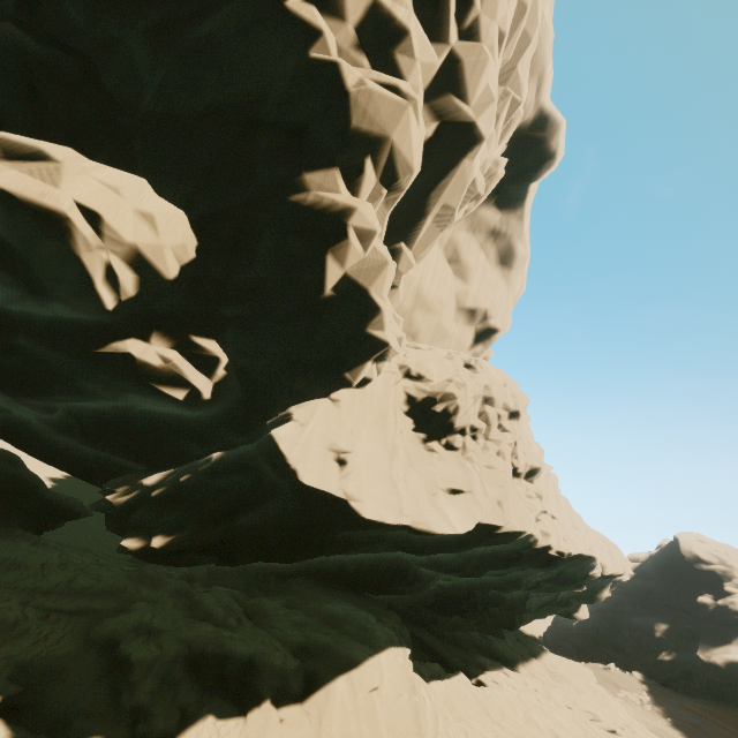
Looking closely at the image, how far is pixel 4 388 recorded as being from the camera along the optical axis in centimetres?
1116

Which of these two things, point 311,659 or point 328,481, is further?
point 311,659

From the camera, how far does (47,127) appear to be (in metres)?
9.62

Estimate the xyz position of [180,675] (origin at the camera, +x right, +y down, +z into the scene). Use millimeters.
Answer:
(-4766, 7739, 9328)

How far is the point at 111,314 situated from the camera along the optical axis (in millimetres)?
10188

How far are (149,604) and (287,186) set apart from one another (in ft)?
45.7

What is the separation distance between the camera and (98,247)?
8.63 metres

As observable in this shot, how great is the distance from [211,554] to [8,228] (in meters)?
8.52

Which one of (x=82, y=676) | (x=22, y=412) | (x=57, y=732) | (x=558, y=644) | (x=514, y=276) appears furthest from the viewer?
(x=558, y=644)

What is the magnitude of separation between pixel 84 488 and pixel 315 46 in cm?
9113

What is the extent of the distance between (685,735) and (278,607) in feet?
153

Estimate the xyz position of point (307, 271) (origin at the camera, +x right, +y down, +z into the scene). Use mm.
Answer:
(-2053, -3243, 12281)

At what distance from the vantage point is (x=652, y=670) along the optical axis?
45.8 meters

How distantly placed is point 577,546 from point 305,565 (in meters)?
12.9

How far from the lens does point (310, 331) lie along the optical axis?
13.2 m

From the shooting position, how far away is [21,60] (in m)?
9.16

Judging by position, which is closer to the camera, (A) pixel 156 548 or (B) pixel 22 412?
(A) pixel 156 548

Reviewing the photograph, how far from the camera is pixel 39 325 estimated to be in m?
10.4

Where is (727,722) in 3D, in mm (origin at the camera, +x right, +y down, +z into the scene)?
(34658, 34212, 35719)

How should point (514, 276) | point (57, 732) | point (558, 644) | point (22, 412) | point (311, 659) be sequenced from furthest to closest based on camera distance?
1. point (558, 644)
2. point (514, 276)
3. point (22, 412)
4. point (311, 659)
5. point (57, 732)

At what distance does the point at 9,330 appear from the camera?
10.2 metres

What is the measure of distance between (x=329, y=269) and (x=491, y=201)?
60.0 ft
